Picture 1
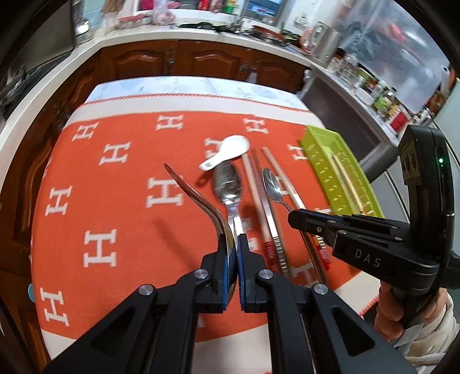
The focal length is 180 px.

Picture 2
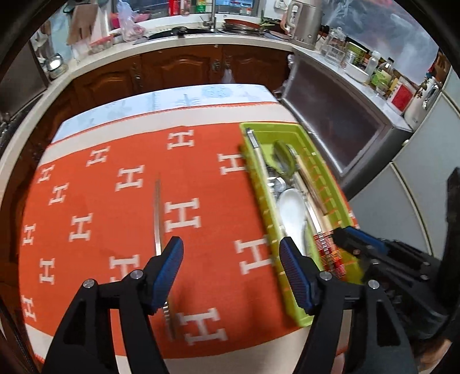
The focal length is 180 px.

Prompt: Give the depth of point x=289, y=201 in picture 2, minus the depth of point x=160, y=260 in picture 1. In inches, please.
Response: 1.8in

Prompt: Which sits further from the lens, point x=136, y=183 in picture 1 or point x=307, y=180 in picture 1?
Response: point x=307, y=180 in picture 1

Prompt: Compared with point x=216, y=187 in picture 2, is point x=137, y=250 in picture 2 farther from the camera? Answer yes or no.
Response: no

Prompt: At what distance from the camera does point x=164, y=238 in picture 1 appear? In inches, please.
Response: roughly 7.7in

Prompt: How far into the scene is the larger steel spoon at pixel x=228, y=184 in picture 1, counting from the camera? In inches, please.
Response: roughly 9.4in

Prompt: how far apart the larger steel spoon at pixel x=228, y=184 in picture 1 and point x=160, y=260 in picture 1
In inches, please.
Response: roughly 5.2in

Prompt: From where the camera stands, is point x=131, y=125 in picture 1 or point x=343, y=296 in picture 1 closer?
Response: point x=343, y=296 in picture 1

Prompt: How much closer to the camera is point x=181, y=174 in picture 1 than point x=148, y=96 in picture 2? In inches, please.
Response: 6.0in

